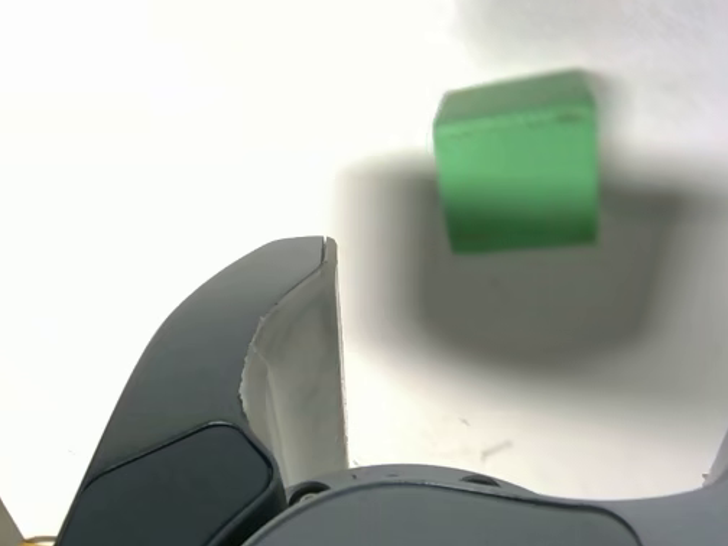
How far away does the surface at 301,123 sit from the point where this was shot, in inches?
Estimated at 7.8 in.
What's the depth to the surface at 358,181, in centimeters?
Roughly 20.6 cm.
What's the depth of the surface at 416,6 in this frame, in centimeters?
It's 17.4 cm away.
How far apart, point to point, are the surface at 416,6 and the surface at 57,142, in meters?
Approximately 0.152 m.
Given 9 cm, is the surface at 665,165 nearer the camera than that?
No.
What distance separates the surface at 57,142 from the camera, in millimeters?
That's 223 mm.
